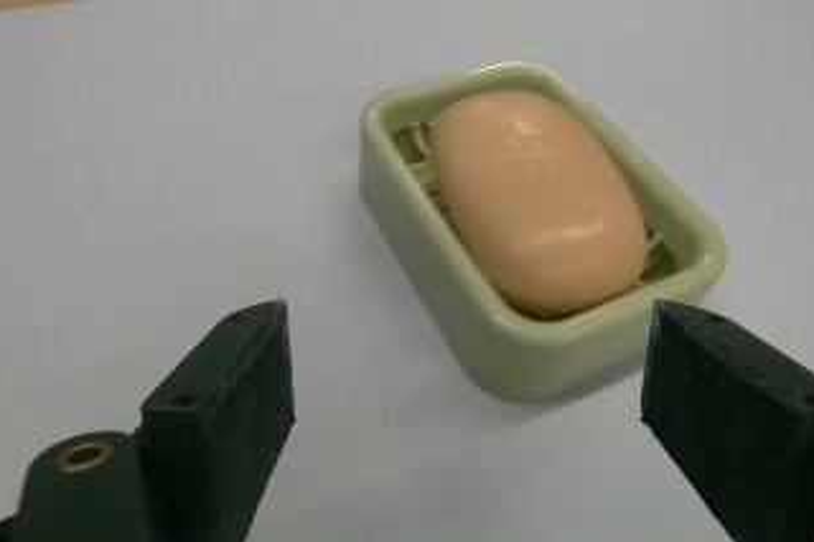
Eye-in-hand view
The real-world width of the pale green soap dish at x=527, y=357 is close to 4 in.
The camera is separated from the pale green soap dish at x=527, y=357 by 6 in.
